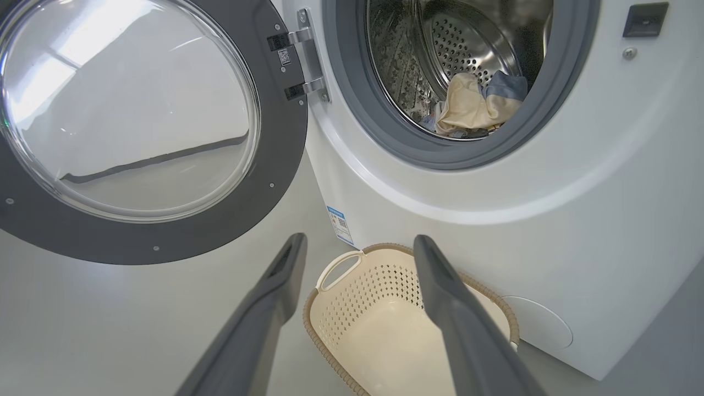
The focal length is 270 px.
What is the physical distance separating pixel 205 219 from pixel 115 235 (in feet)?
0.396

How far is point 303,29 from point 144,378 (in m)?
0.703

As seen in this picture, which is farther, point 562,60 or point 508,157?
point 508,157

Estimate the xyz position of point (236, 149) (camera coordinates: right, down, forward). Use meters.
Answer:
(-0.179, -0.074, 0.415)

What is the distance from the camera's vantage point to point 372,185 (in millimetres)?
473

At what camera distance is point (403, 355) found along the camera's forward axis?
0.461 meters

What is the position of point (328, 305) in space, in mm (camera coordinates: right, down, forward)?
(-41, 185, 462)

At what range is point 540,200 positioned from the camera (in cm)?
28.5

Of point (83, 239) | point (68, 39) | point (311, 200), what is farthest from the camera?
point (311, 200)

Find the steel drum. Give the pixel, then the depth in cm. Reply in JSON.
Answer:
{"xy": [467, 49], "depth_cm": 54.6}

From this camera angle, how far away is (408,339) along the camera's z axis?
0.482 metres

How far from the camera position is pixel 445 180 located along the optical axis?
375mm

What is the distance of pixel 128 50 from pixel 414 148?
38.1 centimetres

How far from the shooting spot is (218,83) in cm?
36.7

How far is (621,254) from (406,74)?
0.457 m

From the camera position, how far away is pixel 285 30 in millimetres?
381

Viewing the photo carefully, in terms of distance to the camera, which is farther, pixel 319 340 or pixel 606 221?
pixel 319 340

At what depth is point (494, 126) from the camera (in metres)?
0.374
